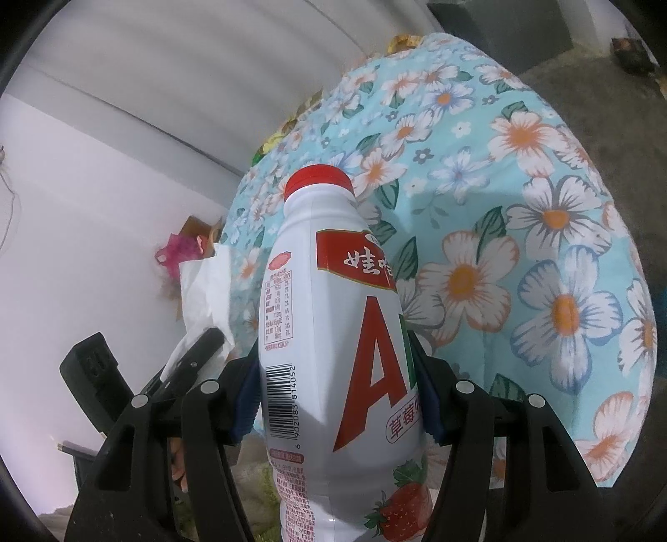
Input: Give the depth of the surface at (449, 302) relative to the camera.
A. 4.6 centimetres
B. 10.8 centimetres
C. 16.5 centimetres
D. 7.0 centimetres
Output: C.
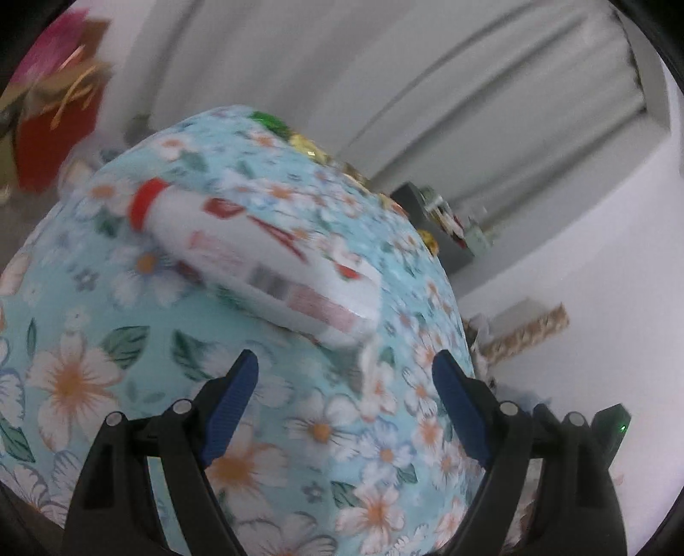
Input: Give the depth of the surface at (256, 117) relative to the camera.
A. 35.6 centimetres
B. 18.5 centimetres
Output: A.
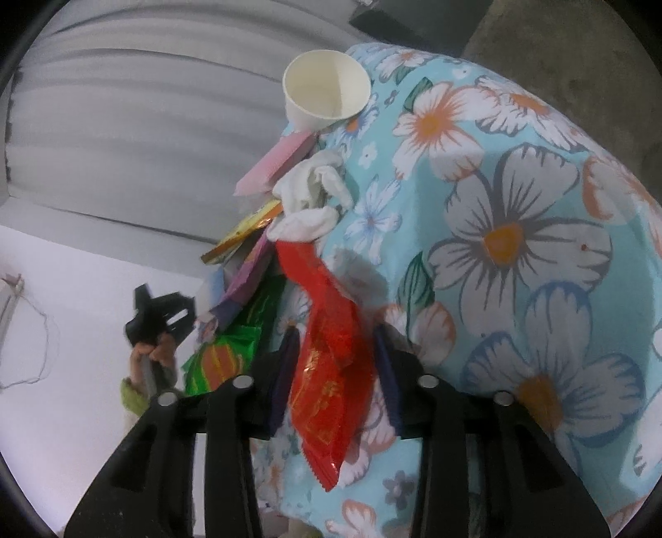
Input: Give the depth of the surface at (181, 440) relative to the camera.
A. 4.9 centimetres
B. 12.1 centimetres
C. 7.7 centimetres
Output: A.
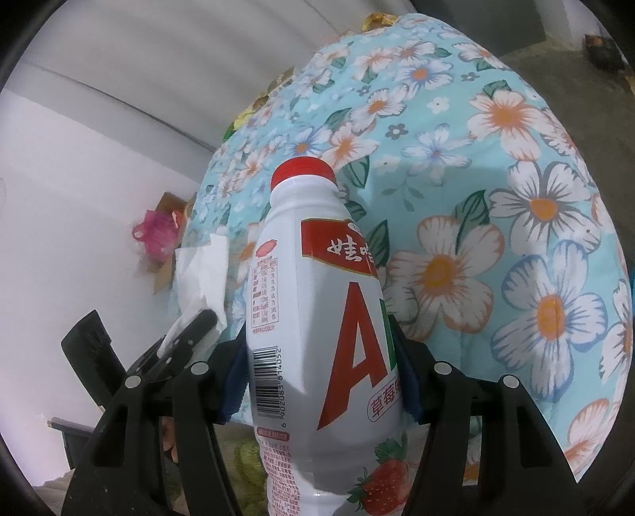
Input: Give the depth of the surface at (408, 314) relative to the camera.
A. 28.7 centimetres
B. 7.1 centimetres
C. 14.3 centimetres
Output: C.
